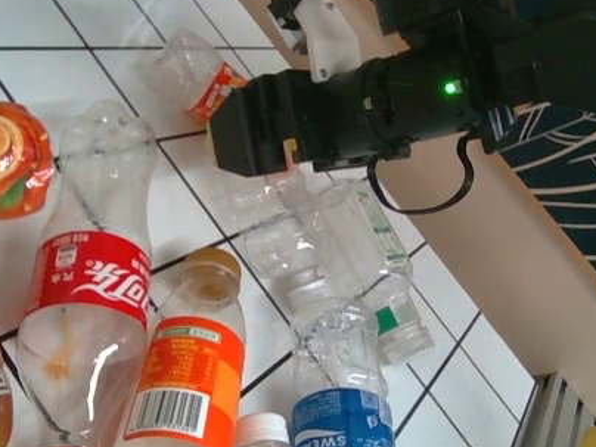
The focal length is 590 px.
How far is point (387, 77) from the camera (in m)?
0.345
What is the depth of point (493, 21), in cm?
30.2
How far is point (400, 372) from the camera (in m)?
0.506
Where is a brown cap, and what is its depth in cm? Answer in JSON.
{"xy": [210, 255], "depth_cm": 37.6}
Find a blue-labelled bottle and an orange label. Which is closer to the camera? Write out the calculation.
Blue-labelled bottle: pixel (344, 432), depth ≈ 33.9 cm
Orange label: pixel (186, 400), depth ≈ 27.9 cm
Compare the depths: 27.9 < 33.9
Answer: orange label
